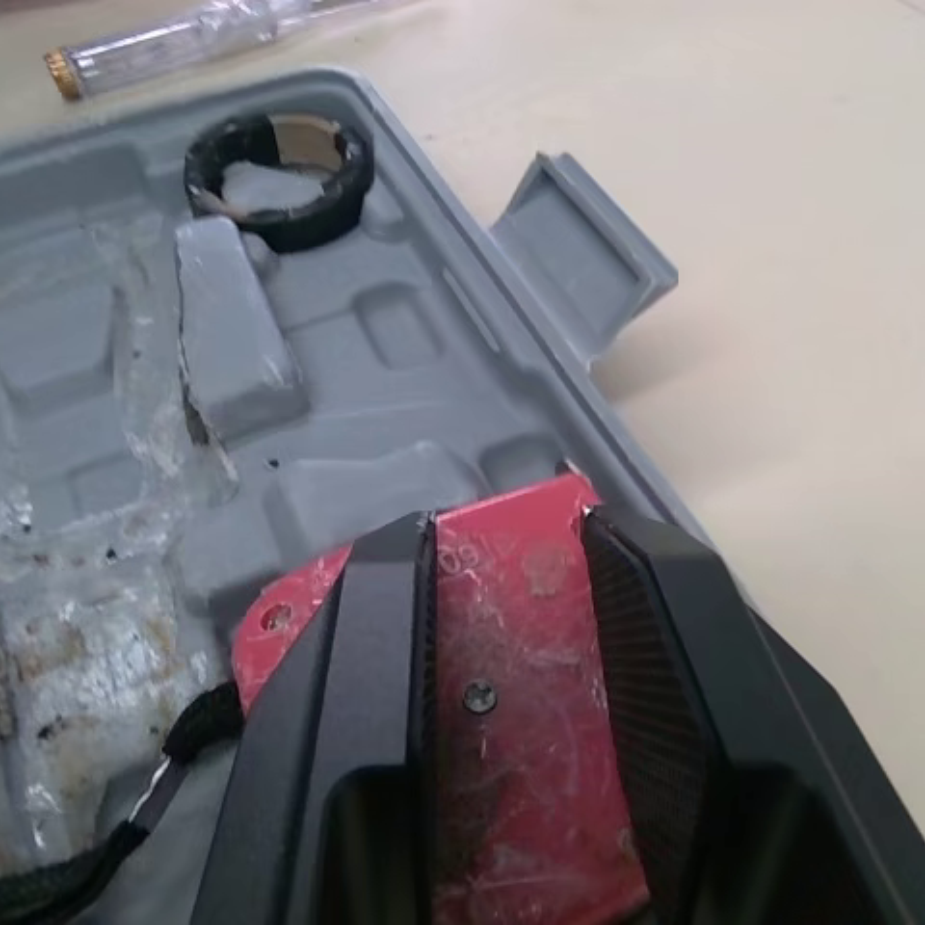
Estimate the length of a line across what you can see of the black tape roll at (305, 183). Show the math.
Real span: about 4.4 cm
Edges: (185, 183), (372, 183)
Span in pixels = 372 - 185 = 187 px
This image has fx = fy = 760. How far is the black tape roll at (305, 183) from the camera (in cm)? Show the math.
Depth = focal length * real span / span in pixels = 760 * 4.4 / 187 = 17.9 cm
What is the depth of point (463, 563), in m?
0.103
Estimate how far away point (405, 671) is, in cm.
6.7
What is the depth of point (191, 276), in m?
0.156
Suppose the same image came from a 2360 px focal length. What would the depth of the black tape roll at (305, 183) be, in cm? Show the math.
Depth = focal length * real span / span in pixels = 2360 * 4.4 / 187 = 55.5 cm
